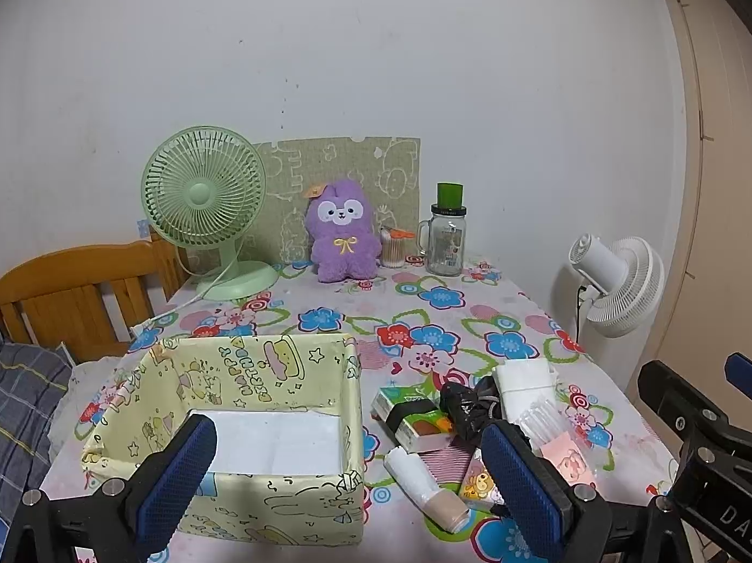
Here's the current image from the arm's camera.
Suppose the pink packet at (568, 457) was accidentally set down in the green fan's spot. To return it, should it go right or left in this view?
right

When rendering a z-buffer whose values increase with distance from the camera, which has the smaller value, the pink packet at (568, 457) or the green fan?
the pink packet

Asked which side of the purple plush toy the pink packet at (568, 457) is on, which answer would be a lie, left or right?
left

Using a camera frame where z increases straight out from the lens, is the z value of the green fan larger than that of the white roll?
yes

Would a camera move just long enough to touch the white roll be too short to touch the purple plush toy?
yes

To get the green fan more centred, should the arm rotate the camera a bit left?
yes

